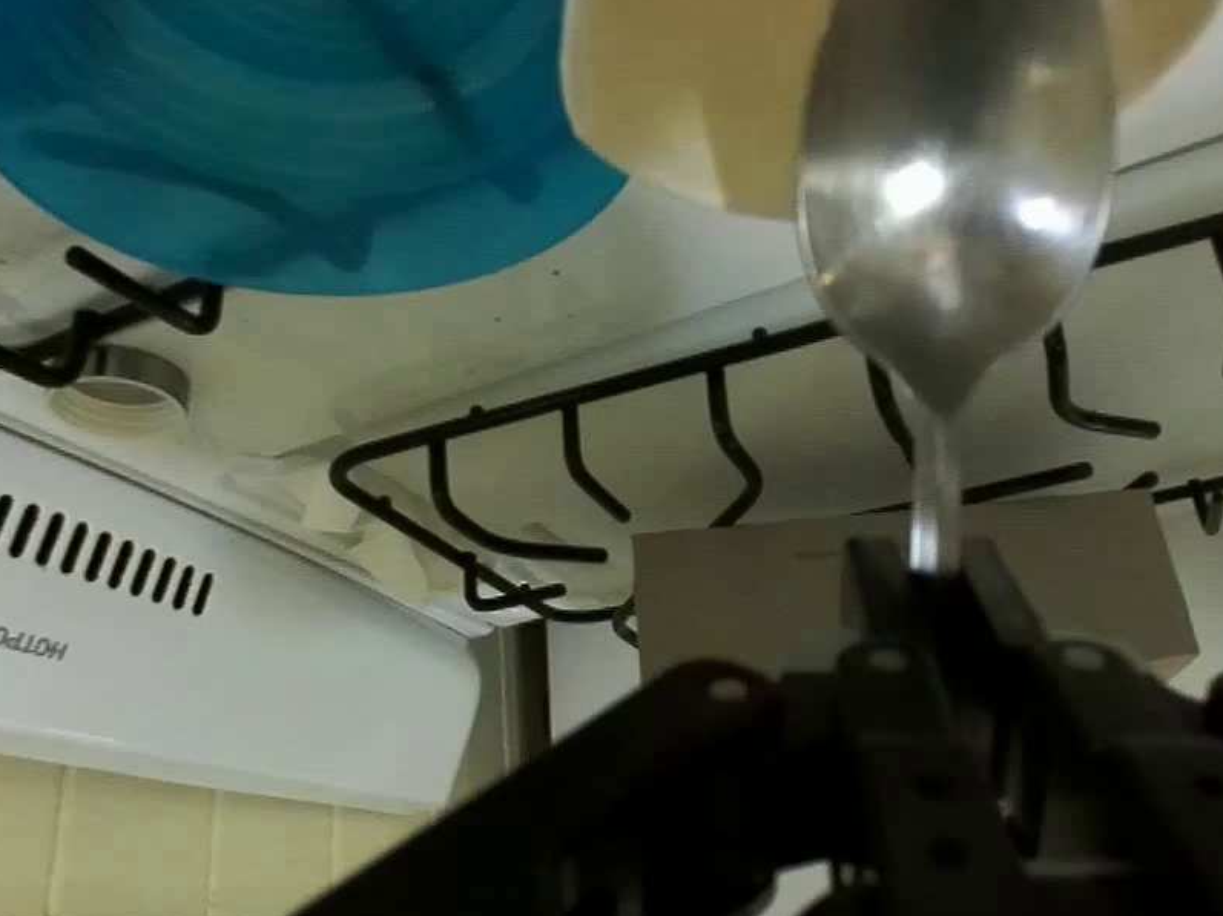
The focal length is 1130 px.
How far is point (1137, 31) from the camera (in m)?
0.16
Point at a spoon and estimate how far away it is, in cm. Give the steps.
Pixel: (958, 203)
Edge pixels: (802, 251), (1092, 260)
Size in the image = √((1092 − 802)² + (260 − 251)²) = 290 px
Physical size ≈ 4.1 cm
Distance = focal length × physical size / size in the image = 1130 × 4.1 / 290 = 16.0 cm
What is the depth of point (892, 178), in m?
0.16
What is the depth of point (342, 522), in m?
0.50
